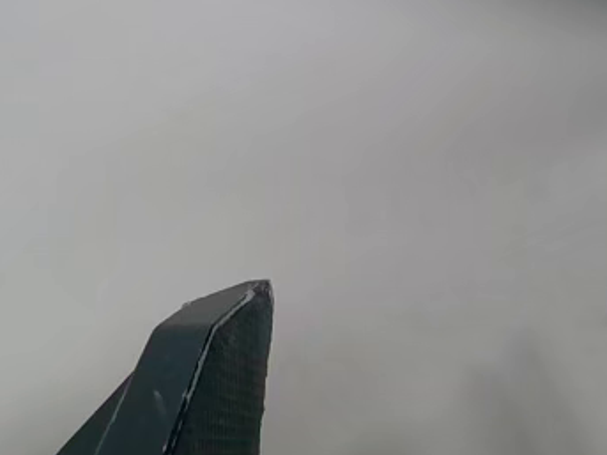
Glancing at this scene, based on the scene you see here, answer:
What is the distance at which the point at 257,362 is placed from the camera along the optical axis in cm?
9.8

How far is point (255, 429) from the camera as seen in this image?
94mm

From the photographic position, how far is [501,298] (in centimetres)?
13.2

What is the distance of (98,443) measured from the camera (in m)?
0.066

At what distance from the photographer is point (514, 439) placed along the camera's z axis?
112 millimetres

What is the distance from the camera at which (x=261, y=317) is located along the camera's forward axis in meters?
0.102

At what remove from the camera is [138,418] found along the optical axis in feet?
0.222
